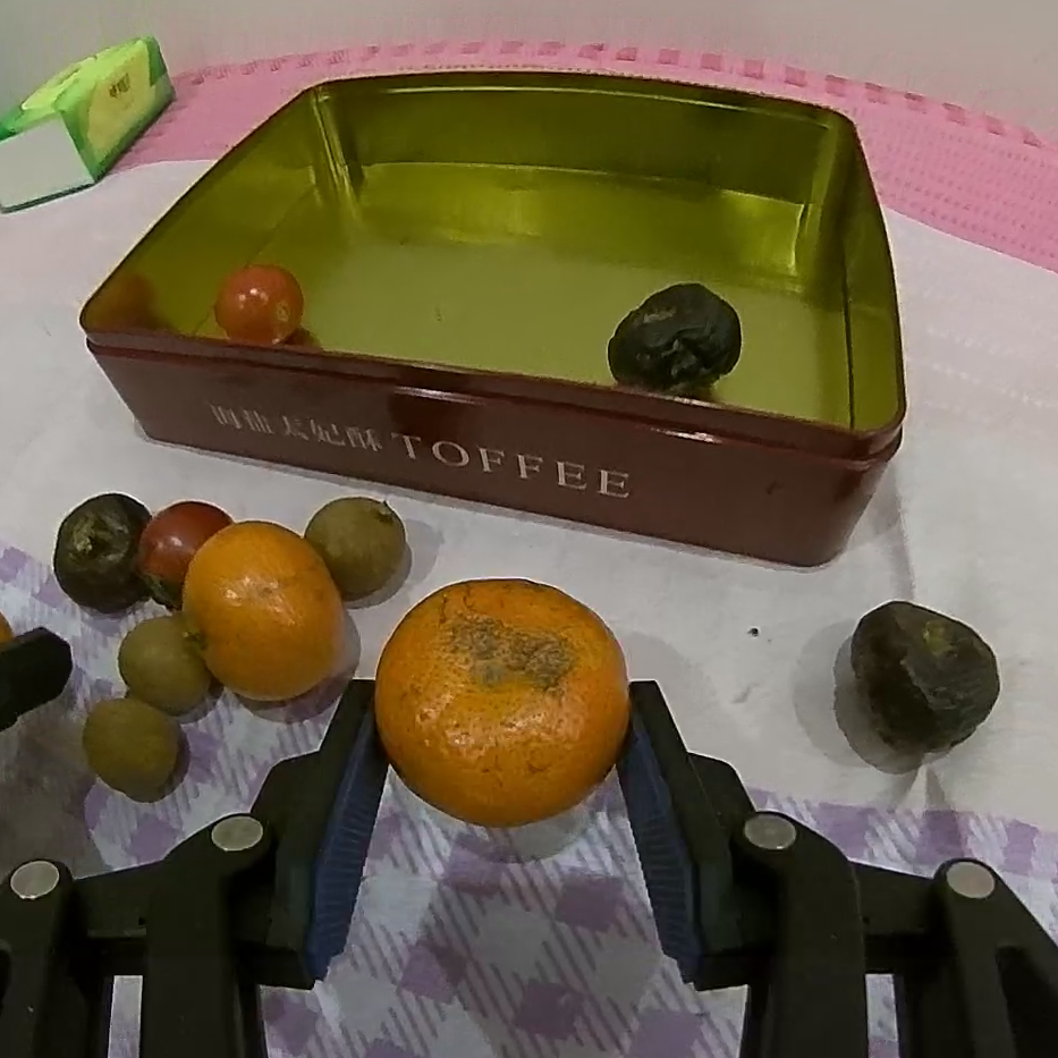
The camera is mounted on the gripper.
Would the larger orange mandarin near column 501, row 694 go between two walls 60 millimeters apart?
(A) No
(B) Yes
B
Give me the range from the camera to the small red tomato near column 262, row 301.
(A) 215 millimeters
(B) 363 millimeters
A
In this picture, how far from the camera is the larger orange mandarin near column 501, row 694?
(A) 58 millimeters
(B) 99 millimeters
B
